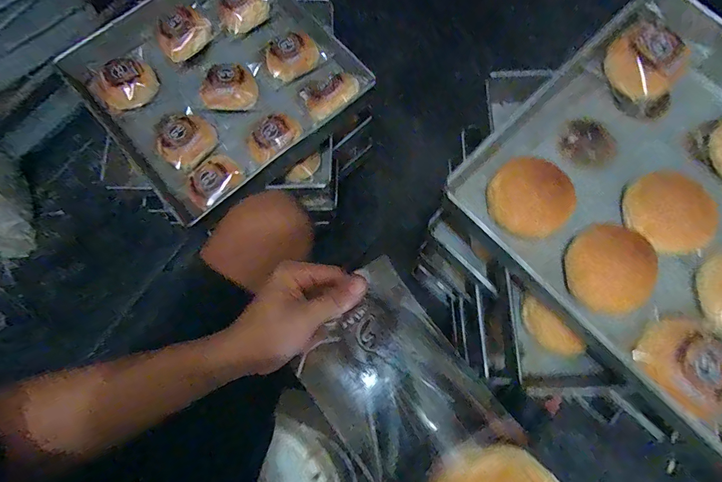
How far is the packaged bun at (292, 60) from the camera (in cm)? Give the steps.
Edges: (267, 68), (315, 44)
True size ≈ 10.1 cm
Size in the image = sqrt((315 - 267)^2 + (68 - 44)^2) = 54 px
Focal length ≈ 370 px
Depth = focal length * true size / size in the image = 370 * 10.1 / 54 = 69.2 cm
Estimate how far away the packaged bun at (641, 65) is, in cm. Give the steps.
Edges: (668, 28), (621, 94)
True size ≈ 10.6 cm
Size in the image = sqrt((668 - 621)^2 + (94 - 28)^2) = 81 px
Depth = focal length * true size / size in the image = 370 * 10.6 / 81 = 48.4 cm
